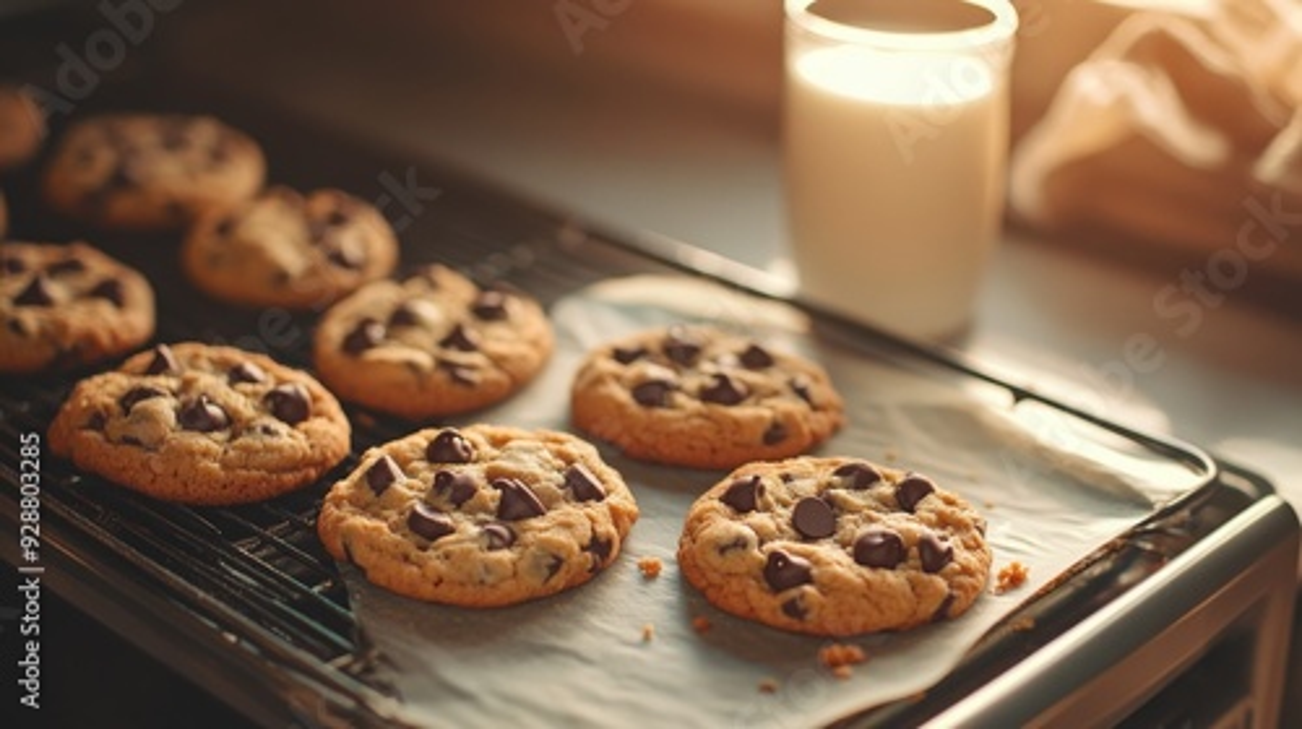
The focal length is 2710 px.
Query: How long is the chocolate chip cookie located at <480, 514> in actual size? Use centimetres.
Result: ~7.9 cm.
